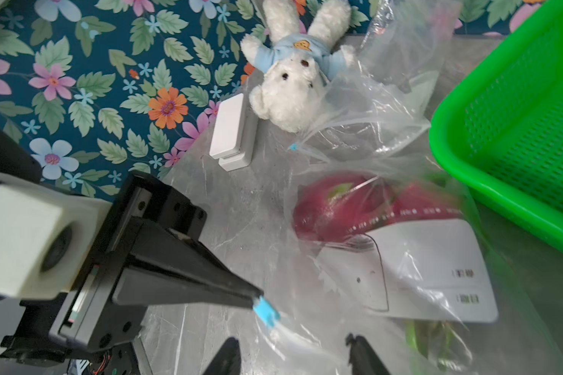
If the white label at [435, 267] must end up exactly halfway across the photo, which way does it travel, left or right?
left

Would it be a mistake to describe the white label at [435, 267] as being to the left of the toy rabbit at [295, 74] in this photo?
yes

Reading the photo row by row from the bottom, which of the toy rabbit at [295, 74] or the white label at [435, 267] would you reach first?
the white label

In normalised coordinates running from -1 at the right edge to +1 at the left edge, is the zip-top bag at [494, 351]'s horizontal coordinate negative or positive?
negative

Using a depth slice that isolates whichever of the toy rabbit at [295, 74] and the white label at [435, 267] is nearer, would the slice contain the white label at [435, 267]?
yes

